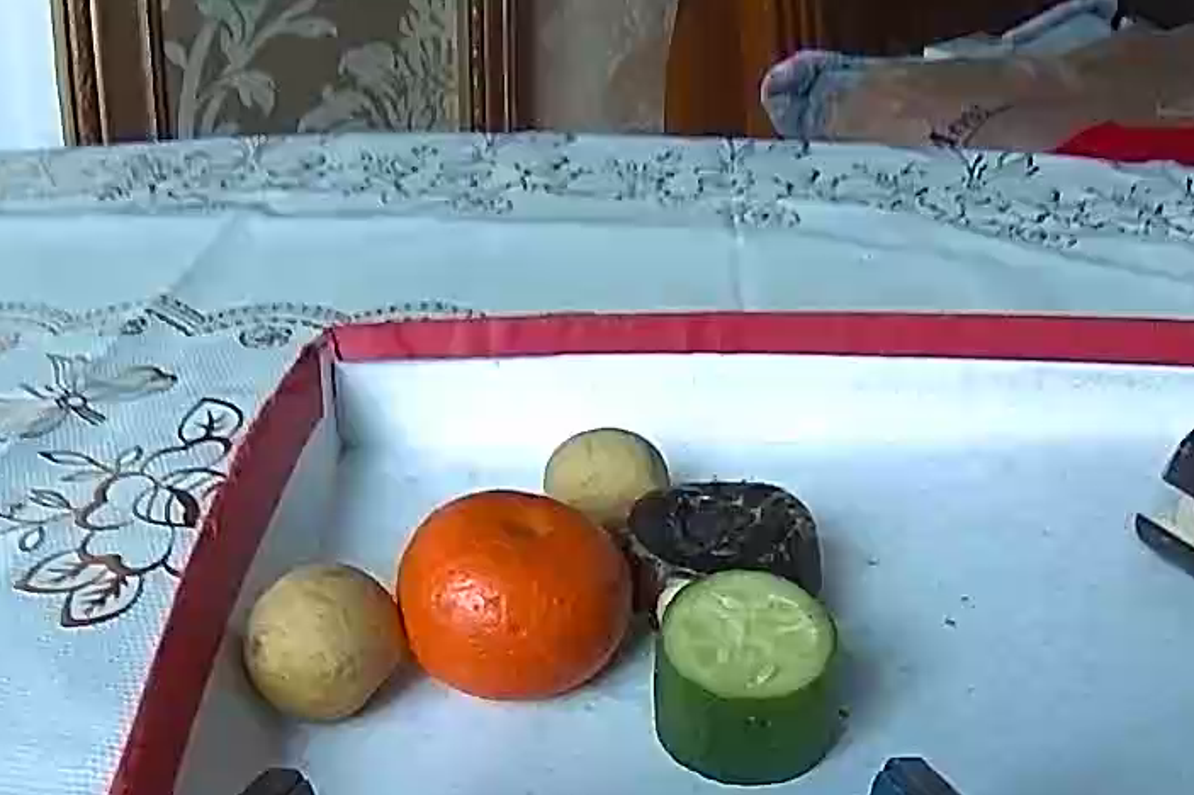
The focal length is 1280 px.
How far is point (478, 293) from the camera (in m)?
0.440
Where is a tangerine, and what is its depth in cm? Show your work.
Pixel: (518, 595)
Endpoints: (398, 595), (632, 595)
Size in the image = 632 - 398 = 234 px
Physical size ≈ 4.4 cm
Depth = focal length · physical size / size in the image = 1280 · 4.4 / 234 = 24.1 cm
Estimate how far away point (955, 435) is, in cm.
33.8
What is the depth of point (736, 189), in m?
0.561
